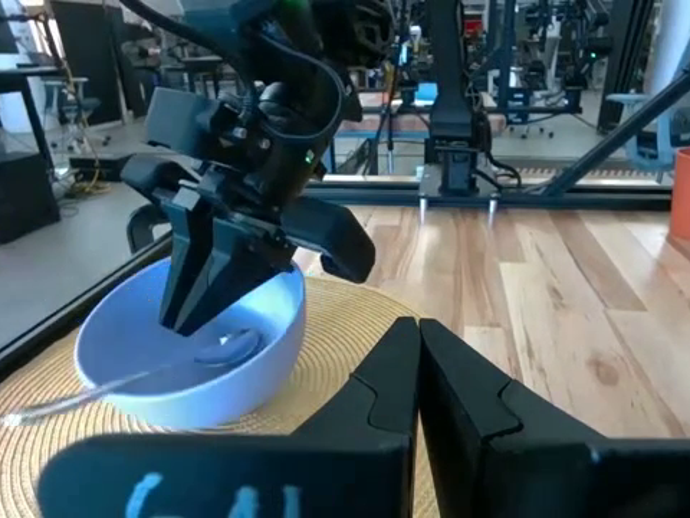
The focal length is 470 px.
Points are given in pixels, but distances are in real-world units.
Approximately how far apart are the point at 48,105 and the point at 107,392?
5.379m

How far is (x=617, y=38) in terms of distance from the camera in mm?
3470

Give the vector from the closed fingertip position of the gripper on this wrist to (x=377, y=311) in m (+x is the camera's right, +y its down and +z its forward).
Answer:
(0.016, 0.034, 0.374)

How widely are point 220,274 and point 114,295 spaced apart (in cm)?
10.9

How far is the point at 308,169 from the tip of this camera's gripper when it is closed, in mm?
222

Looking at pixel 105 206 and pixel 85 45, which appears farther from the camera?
pixel 85 45

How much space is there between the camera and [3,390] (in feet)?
1.324

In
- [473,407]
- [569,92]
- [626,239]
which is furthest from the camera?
[569,92]

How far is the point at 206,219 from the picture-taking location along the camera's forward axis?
0.303 metres

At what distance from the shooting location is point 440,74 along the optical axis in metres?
0.624

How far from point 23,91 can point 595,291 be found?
4459mm

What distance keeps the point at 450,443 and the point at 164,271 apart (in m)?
0.337

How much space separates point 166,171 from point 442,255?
0.394 metres

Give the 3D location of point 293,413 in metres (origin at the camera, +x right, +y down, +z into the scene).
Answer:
(-0.038, 0.116, 0.353)

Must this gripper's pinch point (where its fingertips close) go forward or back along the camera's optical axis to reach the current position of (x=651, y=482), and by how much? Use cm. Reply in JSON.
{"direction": "back", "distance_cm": 7.4}

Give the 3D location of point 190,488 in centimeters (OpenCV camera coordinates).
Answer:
(-1.2, 1.7, 3.6)

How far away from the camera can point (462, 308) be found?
48.1 cm

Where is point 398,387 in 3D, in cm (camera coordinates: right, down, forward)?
(0.8, 1.9, 7.0)

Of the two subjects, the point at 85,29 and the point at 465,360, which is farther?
the point at 85,29

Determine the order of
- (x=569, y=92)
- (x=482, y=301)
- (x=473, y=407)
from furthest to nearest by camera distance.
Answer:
(x=569, y=92)
(x=482, y=301)
(x=473, y=407)

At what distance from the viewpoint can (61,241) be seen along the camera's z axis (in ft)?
11.354

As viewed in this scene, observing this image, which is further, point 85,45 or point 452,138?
point 85,45

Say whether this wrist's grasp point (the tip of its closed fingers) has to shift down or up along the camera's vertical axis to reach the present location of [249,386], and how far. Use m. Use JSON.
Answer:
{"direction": "down", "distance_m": 0.060}

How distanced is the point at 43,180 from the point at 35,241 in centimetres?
47.7

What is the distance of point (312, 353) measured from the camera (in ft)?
1.388

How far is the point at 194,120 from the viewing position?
0.268m

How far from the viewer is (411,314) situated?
47.6cm
